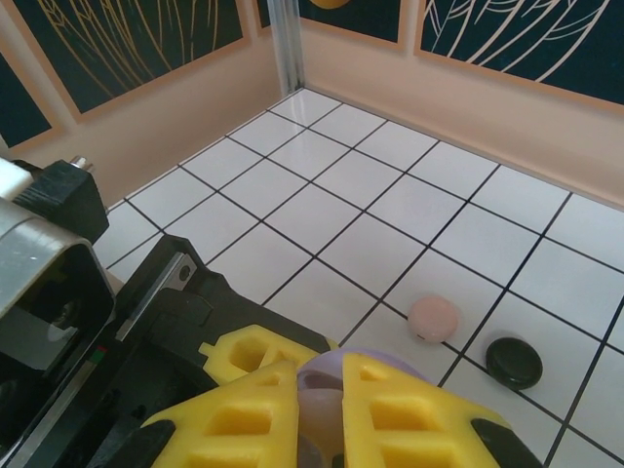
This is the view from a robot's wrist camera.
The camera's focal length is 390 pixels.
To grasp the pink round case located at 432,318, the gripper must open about 0.051 metres.
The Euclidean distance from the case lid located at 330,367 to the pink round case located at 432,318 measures 0.321 metres.
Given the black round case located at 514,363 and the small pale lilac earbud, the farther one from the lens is the black round case.
